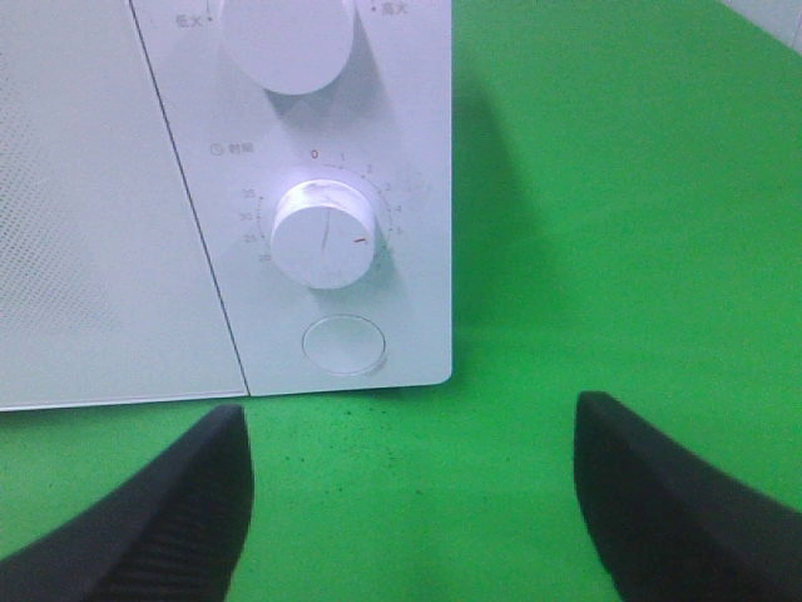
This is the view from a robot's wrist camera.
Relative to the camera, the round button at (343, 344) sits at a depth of 27.4 centimeters.
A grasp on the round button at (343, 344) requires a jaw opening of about 3.6 centimeters.
